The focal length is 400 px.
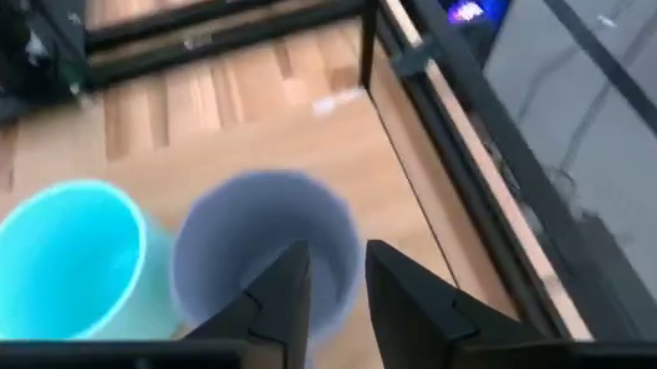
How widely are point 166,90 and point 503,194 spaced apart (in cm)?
33.5

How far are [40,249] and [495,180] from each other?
1.053 feet

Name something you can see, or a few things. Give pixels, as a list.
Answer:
- grey-blue mug (265, 252)

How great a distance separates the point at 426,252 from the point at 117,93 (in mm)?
345

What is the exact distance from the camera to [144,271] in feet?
0.614

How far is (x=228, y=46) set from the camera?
42.0cm

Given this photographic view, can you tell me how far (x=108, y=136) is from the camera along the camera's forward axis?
1.264ft

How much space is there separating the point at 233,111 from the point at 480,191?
238 mm

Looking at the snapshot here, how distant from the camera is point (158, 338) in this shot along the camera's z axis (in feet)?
0.709

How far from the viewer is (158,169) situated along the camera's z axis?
0.315m

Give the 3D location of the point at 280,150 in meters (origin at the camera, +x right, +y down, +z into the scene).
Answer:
(-0.038, -0.027, 0.319)

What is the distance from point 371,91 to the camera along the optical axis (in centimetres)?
39.8

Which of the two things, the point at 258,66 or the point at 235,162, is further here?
the point at 258,66

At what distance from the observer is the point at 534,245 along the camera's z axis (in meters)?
0.313

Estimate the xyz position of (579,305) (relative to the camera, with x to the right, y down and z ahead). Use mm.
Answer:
(177, 85, 293)

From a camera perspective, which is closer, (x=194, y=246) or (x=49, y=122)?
(x=194, y=246)

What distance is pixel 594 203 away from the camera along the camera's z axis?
4.026 feet

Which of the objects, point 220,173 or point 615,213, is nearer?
point 220,173
